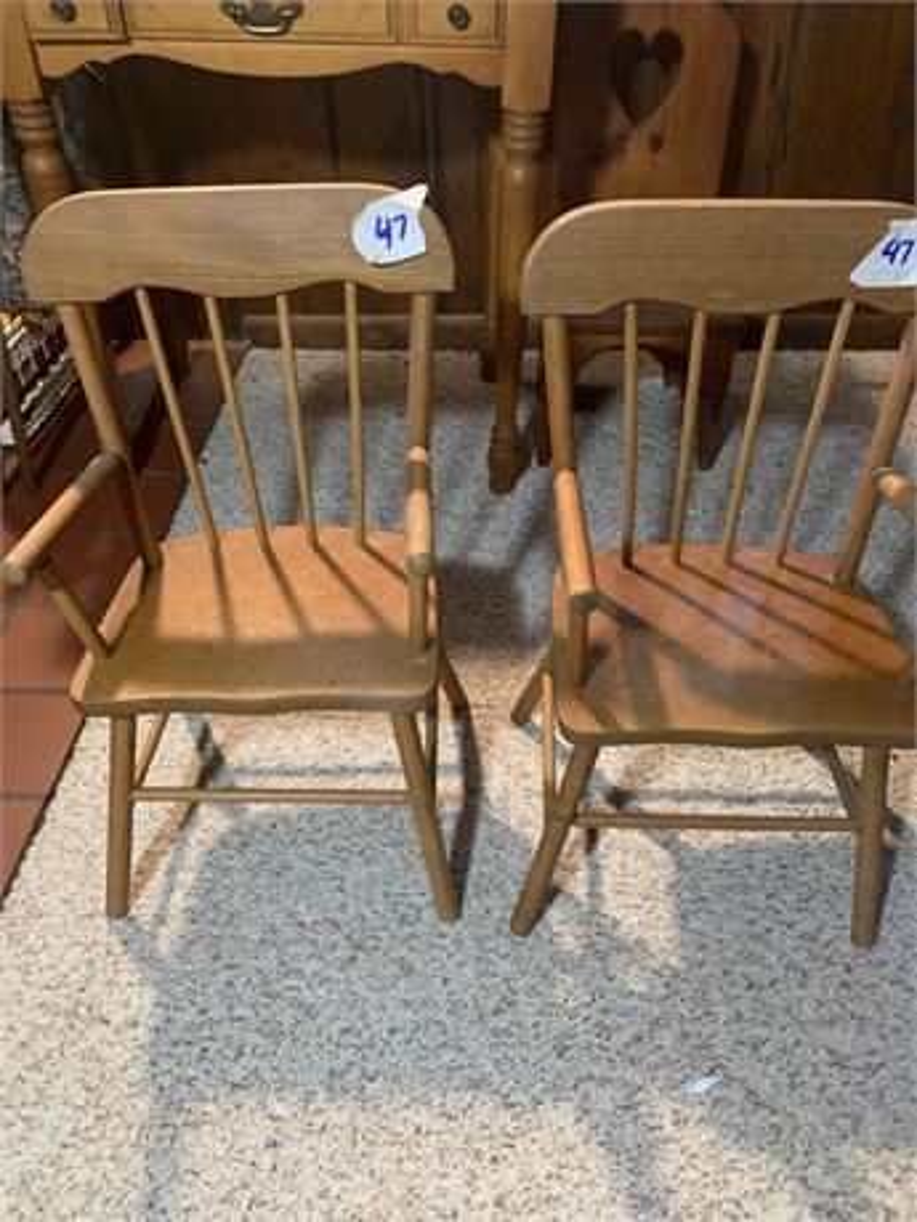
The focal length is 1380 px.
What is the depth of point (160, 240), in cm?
115.8
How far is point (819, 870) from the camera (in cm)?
137.0
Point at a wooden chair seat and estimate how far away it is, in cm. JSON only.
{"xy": [261, 630], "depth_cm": 122.5}
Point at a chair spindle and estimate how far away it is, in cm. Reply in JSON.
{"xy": [631, 426], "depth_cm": 120.3}
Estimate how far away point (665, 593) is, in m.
1.269
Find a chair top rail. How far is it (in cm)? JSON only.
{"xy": [221, 243], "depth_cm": 116.3}
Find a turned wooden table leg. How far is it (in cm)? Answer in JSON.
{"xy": [509, 285], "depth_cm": 165.7}
